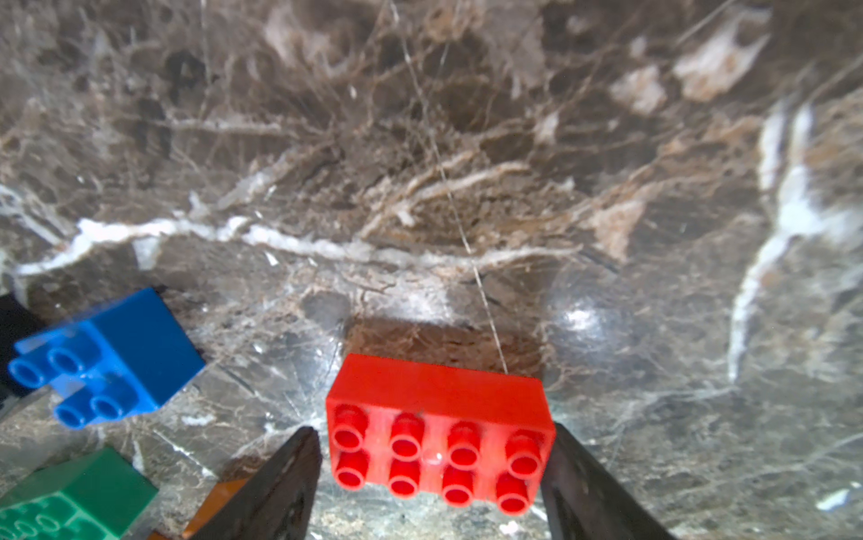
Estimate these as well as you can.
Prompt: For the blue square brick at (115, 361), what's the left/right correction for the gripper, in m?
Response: 0.093 m left, more or less.

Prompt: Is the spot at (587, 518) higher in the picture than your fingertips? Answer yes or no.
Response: No.

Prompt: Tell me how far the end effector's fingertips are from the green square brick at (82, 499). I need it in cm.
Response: The fingertips are 15.3 cm from the green square brick at (82, 499).

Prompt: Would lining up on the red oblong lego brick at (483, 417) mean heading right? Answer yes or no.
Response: yes

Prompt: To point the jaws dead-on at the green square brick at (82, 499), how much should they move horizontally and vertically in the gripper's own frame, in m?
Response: To center the green square brick at (82, 499) on the tool axis, the gripper moves 0.145 m left and 0.048 m down.

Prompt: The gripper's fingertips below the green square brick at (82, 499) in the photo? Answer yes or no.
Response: No.

